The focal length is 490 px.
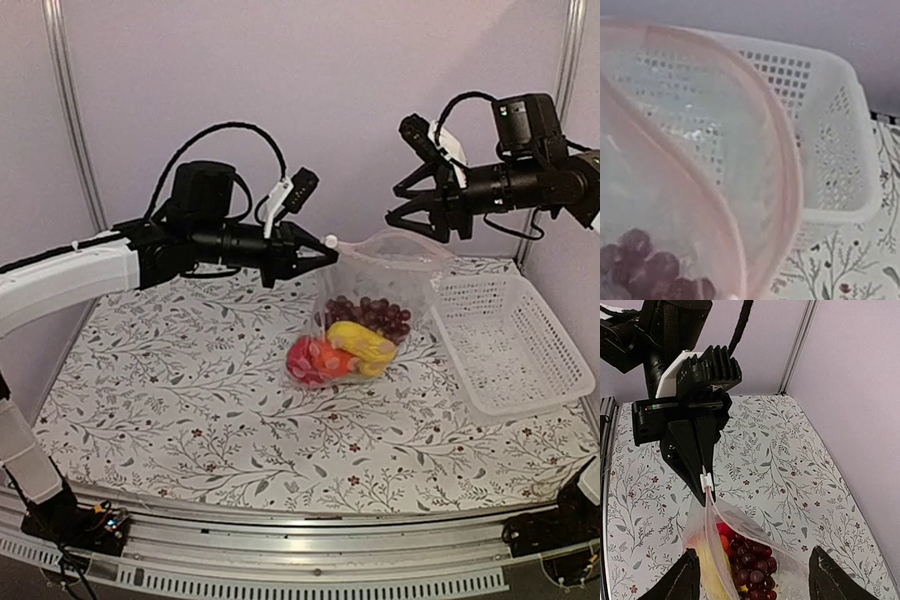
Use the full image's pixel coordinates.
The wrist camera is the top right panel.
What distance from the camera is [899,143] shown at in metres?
0.656

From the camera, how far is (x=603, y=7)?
0.705 meters

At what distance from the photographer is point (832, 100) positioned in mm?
583

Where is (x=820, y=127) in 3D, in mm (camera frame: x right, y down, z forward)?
(85, -26, 580)

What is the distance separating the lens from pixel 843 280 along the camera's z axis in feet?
1.586

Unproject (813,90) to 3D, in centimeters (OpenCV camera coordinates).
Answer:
(8.0, -7.4, 60.7)

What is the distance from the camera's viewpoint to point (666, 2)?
68.8cm

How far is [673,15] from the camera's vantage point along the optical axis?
0.702 meters

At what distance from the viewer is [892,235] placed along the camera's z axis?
53.8 centimetres

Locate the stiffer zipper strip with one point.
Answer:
(769, 149)

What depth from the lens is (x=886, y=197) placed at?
0.577 meters
